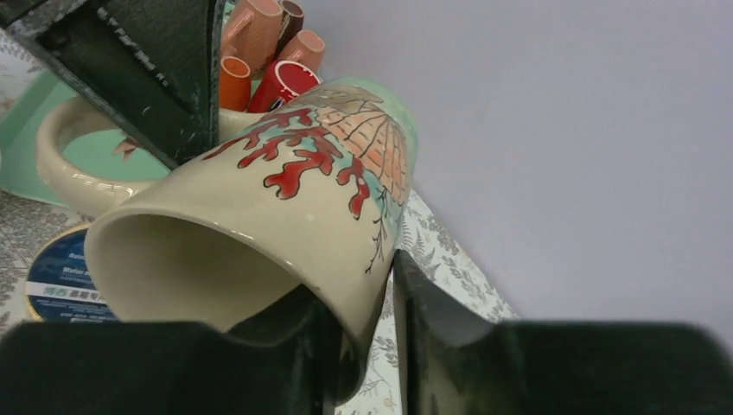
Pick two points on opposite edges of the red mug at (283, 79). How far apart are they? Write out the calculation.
Real size ≈ 8.8 cm
Edge pixels: (251, 99), (306, 67)
Apparent size = √((306 - 251)² + (99 - 67)²) = 64 px
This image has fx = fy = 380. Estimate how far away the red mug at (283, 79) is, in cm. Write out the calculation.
Depth = focal length · real size / apparent size = 380 · 8.8 / 64 = 52.3 cm
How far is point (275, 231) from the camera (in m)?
0.094
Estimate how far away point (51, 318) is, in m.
0.275
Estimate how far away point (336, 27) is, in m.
0.641
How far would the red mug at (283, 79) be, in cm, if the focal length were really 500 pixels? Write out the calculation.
Depth = focal length · real size / apparent size = 500 · 8.8 / 64 = 68.8 cm
